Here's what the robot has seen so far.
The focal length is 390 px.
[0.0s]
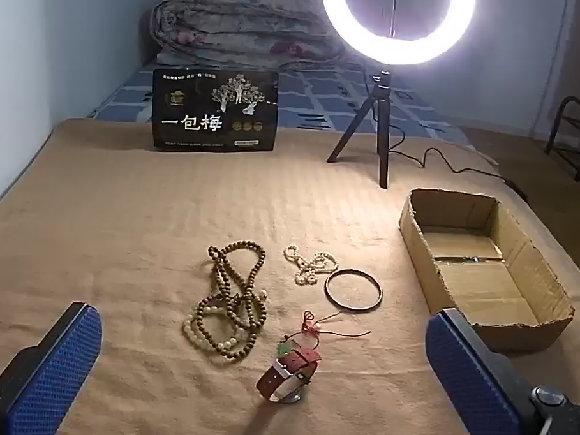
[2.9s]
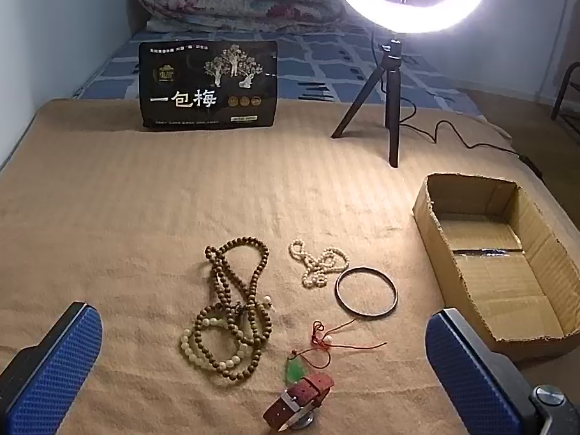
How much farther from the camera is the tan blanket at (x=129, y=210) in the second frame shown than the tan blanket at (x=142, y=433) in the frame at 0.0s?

21.0 cm.

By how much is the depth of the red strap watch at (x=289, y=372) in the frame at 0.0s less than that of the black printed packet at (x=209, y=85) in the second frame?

33.7 cm.

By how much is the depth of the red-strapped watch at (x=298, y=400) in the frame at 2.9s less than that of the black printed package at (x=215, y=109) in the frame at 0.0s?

44.6 cm.

